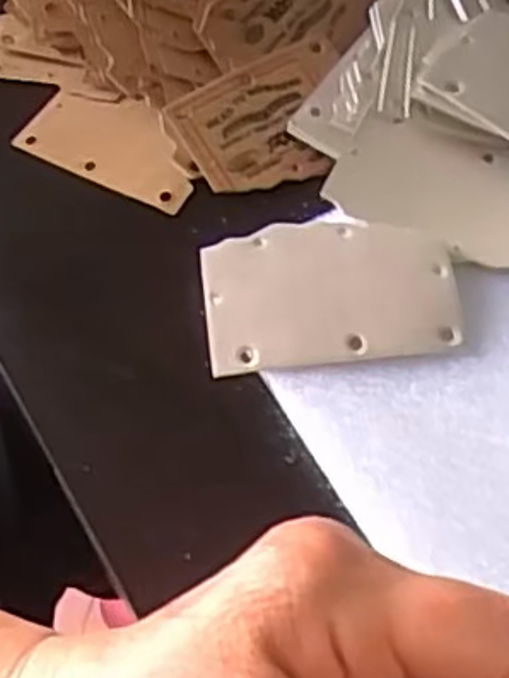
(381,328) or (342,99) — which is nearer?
(381,328)

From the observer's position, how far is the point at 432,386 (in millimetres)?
326

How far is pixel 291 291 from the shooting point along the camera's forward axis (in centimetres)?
33.7

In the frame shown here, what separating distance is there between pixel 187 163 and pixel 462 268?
113 millimetres

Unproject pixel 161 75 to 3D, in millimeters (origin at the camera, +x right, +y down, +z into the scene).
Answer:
(-38, -108, 387)

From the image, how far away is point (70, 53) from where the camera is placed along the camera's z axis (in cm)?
40.4

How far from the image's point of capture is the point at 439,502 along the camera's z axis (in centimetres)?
30.6

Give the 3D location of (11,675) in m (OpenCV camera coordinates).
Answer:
(-0.060, 0.082, 0.241)

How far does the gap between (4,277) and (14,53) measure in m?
0.118

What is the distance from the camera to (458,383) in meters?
0.326

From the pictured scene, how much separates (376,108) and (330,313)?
0.087 metres

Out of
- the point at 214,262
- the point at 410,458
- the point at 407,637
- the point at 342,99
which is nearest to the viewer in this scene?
the point at 407,637

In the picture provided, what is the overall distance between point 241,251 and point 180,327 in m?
0.035

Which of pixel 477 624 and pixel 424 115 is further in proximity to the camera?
pixel 424 115

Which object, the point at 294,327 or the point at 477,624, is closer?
the point at 477,624

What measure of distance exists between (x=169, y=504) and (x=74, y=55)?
0.204 meters

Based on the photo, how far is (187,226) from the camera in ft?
1.223

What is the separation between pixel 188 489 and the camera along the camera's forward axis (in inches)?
12.34

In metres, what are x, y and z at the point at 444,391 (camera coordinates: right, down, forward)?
(0.061, 0.016, 0.325)

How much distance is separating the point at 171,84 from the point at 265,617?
0.238m

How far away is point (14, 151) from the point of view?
1.280ft

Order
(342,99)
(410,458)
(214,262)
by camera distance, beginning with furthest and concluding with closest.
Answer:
(342,99) → (214,262) → (410,458)

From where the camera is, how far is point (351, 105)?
378mm
